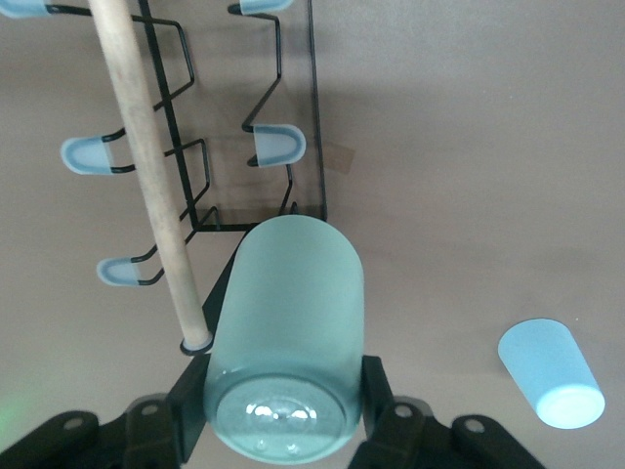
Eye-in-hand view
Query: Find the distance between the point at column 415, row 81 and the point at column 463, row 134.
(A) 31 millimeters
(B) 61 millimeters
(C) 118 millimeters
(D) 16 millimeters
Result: B
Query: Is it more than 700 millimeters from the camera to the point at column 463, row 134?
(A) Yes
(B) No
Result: B
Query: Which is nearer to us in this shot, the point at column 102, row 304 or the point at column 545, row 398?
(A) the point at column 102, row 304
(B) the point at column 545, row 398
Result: B
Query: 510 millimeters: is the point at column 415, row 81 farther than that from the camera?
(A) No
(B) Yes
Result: A
